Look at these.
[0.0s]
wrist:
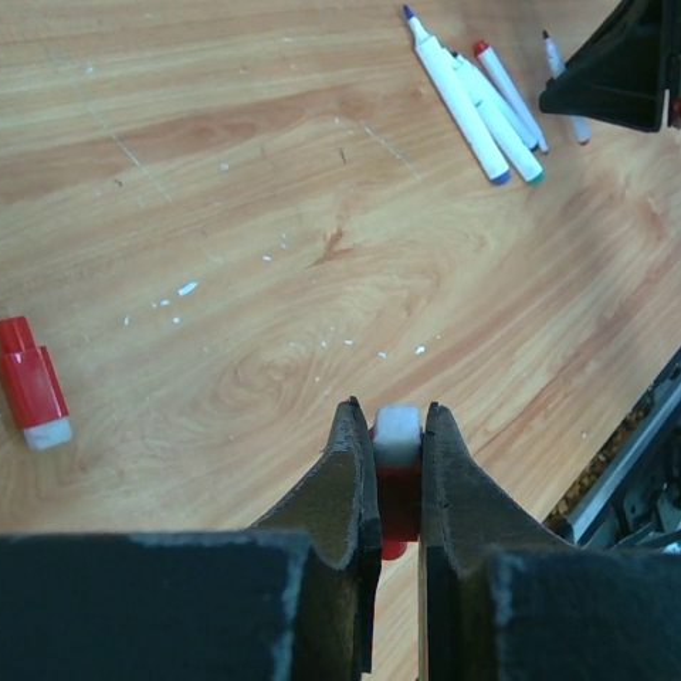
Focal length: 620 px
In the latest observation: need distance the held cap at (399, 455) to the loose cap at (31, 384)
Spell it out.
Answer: fourteen centimetres
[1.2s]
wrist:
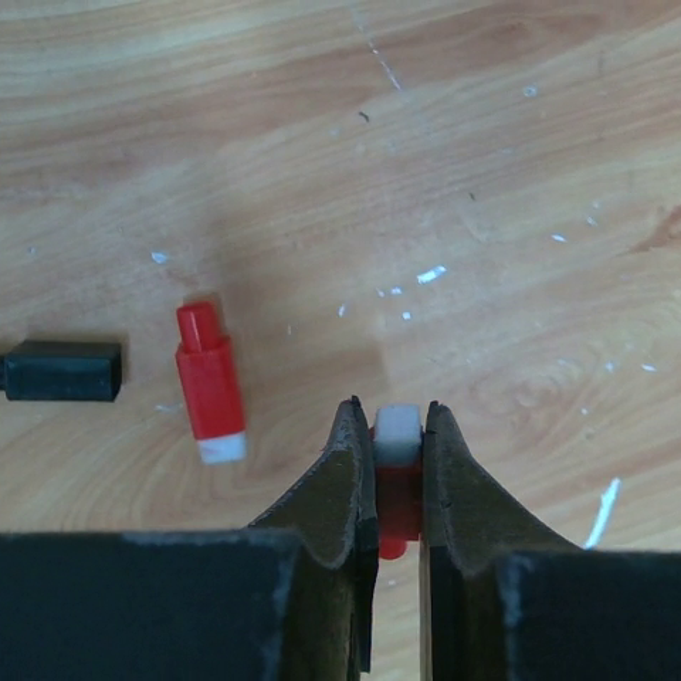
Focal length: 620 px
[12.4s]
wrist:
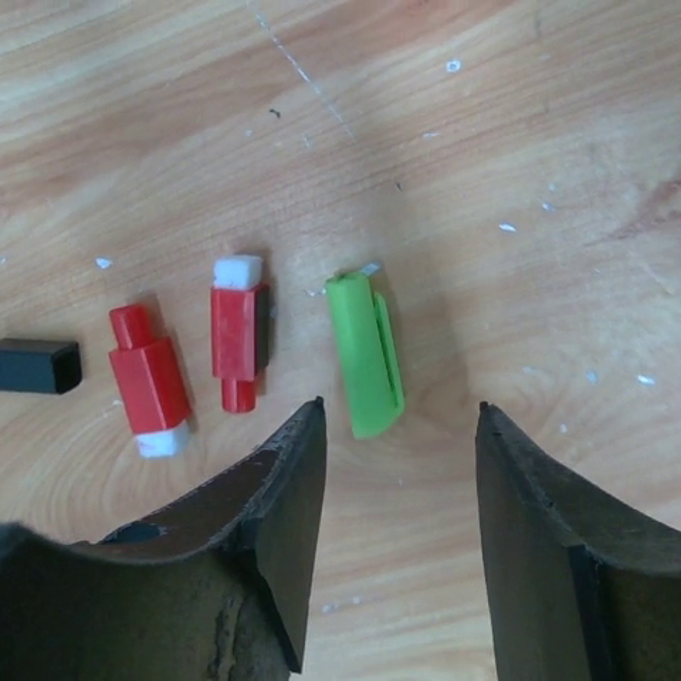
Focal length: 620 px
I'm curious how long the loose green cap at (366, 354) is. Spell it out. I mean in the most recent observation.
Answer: four centimetres
